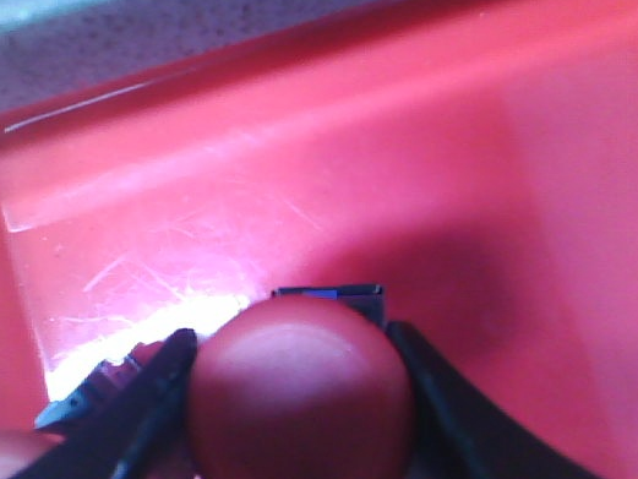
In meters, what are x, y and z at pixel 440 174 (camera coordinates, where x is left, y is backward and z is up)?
(-0.038, -0.193, 0.021)

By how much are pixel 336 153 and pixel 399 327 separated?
0.09m

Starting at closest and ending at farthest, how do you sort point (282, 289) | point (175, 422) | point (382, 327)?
point (175, 422) → point (382, 327) → point (282, 289)

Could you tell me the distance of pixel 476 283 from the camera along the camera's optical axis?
0.19 meters

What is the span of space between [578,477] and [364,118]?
140 millimetres

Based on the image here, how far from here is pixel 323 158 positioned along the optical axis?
0.19 metres

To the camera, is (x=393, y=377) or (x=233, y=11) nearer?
(x=393, y=377)

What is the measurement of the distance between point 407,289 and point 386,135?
49mm

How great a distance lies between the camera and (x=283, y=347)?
0.09 metres

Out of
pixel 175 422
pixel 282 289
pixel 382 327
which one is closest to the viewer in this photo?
pixel 175 422

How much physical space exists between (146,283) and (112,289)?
11mm

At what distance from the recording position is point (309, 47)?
0.19 meters

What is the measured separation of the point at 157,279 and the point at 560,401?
0.425ft

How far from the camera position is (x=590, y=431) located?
190mm

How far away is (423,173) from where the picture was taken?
7.59 inches

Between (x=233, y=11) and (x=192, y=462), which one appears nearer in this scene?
(x=192, y=462)

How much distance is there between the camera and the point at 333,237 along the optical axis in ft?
0.63

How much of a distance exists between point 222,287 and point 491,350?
3.38 inches

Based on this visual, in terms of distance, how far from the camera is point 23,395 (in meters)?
0.18

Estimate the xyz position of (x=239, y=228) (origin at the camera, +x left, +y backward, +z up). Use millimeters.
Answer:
(26, -193, 4)

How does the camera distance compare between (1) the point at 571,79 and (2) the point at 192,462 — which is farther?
(1) the point at 571,79

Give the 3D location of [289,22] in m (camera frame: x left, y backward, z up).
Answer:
(0.007, -0.138, 0.050)

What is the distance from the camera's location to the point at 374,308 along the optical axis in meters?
0.12
